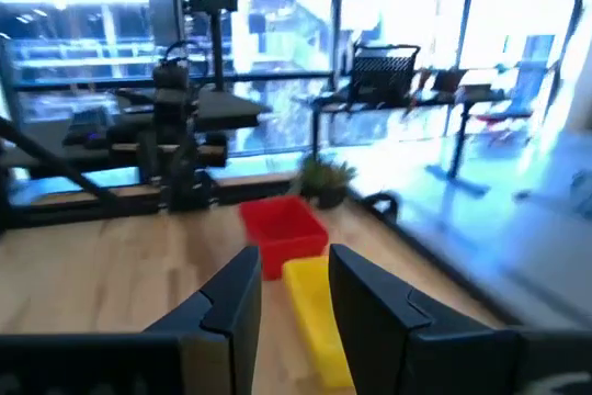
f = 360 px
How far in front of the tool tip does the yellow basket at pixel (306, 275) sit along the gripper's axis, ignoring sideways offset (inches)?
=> 12.1 inches.
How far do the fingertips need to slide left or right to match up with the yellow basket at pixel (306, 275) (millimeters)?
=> 43 millimeters right.
